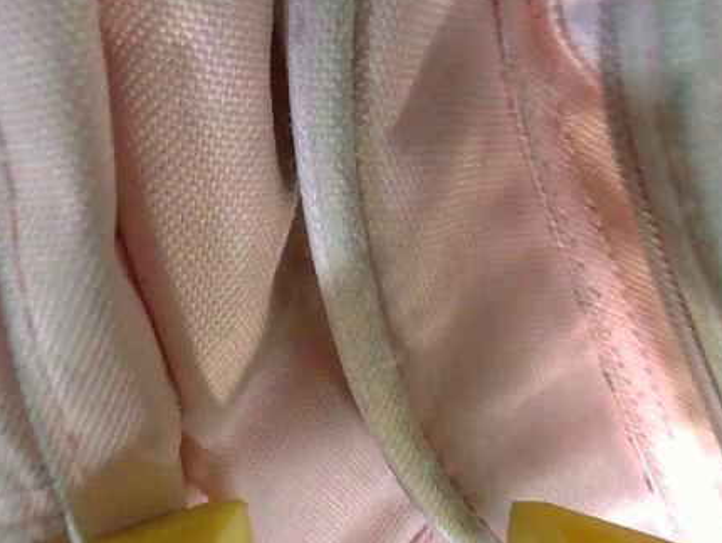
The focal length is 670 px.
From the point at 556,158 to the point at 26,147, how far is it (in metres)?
0.068

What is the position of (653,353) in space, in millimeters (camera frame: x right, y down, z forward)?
(47, 13, 105)

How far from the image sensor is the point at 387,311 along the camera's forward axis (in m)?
0.088

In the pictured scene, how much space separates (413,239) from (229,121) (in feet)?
0.091

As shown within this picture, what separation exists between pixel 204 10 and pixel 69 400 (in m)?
0.044

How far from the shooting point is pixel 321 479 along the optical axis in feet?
0.329

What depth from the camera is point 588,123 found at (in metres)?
0.093

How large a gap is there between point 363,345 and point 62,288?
0.037 meters

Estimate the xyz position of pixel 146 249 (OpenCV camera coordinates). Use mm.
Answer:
(-24, -2, 75)

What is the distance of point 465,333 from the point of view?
9.8 cm

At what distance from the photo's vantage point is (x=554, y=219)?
9.9 cm

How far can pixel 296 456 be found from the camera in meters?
0.098

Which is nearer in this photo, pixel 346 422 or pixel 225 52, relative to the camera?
pixel 225 52

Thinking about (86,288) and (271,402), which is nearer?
(86,288)

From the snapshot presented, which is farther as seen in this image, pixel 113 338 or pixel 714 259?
pixel 714 259

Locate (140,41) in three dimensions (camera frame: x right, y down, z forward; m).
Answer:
(-0.022, -0.023, 0.066)

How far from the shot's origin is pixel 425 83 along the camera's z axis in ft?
0.272

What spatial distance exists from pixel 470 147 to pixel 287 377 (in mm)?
41

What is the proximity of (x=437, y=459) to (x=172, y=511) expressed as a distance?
0.039 metres

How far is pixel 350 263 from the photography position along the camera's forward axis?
0.275 feet

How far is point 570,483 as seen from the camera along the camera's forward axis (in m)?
0.110
